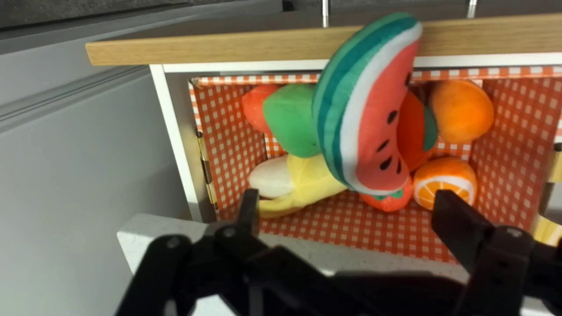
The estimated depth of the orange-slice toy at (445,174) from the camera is 29cm.
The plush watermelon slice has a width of 5cm.
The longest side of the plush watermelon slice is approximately 10cm.
